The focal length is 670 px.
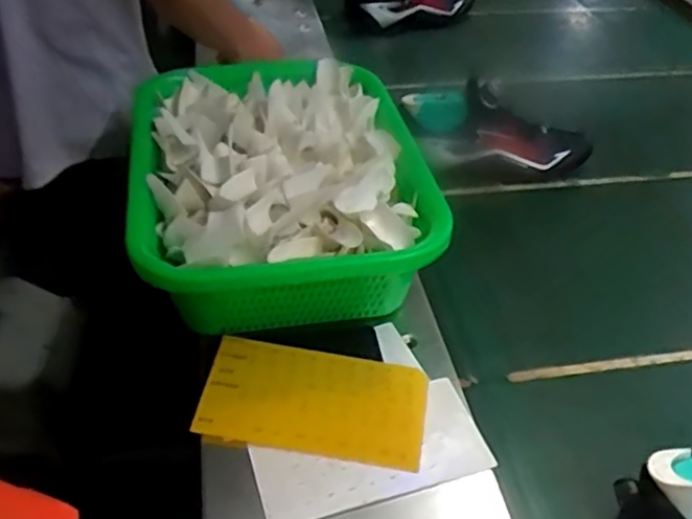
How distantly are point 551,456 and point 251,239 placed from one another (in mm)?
330

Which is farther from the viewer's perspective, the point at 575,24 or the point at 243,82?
the point at 575,24

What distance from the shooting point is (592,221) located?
85.9 centimetres

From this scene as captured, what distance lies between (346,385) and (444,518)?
5.43 inches

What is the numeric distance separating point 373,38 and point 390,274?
843 mm

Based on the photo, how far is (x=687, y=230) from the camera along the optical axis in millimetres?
840

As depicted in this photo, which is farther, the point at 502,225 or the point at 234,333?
the point at 502,225

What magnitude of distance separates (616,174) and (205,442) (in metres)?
0.676

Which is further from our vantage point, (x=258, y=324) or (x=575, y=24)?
(x=575, y=24)

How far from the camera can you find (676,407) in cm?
65.0

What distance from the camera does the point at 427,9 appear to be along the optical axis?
4.359ft

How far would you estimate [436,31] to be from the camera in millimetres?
1343

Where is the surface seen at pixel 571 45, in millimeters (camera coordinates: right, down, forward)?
(529, -502, 1574)

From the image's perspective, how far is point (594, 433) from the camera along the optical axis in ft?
2.065

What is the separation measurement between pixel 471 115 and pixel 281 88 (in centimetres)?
29.6

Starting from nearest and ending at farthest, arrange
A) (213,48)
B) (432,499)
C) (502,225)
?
(432,499) → (502,225) → (213,48)

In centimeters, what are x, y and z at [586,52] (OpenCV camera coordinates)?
(57.6, -49.3, 160.3)

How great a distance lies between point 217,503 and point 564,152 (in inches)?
26.04

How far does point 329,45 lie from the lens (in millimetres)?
1337

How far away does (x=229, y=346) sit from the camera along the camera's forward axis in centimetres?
60.6

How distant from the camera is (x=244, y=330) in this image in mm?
629

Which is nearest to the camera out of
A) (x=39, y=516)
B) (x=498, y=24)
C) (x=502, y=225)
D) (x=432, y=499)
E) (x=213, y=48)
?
(x=39, y=516)

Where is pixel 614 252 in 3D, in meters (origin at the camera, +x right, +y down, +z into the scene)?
(0.330, -0.008, 0.824)
